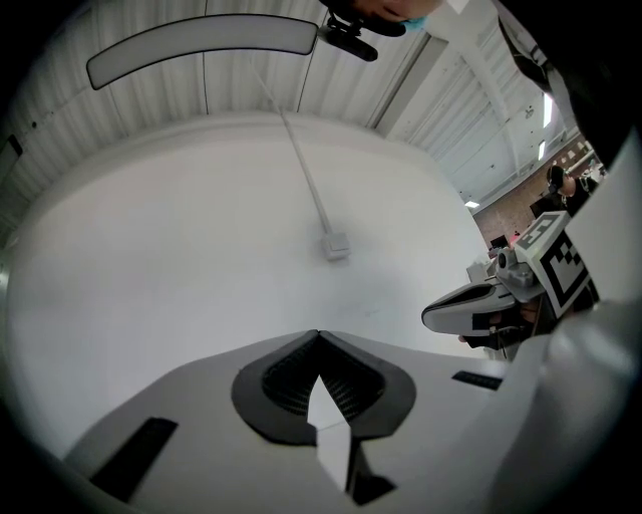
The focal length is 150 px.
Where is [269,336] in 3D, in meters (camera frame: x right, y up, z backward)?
(-0.142, -0.231, -0.398)

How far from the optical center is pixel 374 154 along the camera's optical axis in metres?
0.984

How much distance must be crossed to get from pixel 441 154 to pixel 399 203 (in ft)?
7.061

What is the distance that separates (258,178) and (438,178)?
71.70 inches

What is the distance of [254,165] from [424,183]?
4.356 feet

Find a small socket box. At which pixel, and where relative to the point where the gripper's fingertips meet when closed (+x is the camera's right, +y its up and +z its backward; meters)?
(336, 245), offset (0.056, 0.095, -0.408)

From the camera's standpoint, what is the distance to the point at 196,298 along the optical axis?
37.4cm

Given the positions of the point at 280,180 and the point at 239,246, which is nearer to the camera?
the point at 239,246

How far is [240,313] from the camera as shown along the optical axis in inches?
15.71

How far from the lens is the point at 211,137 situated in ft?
2.083

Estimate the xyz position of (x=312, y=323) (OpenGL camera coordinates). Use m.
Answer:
(-0.018, -0.206, -0.445)

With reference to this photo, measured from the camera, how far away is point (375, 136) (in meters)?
1.179

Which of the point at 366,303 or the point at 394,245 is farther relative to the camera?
the point at 394,245

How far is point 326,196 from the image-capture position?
25.82 inches

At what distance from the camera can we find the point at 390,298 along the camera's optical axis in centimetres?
55.6

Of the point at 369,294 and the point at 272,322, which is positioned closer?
the point at 272,322

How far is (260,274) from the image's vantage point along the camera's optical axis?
0.458 metres

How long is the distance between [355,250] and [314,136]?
85.3 centimetres
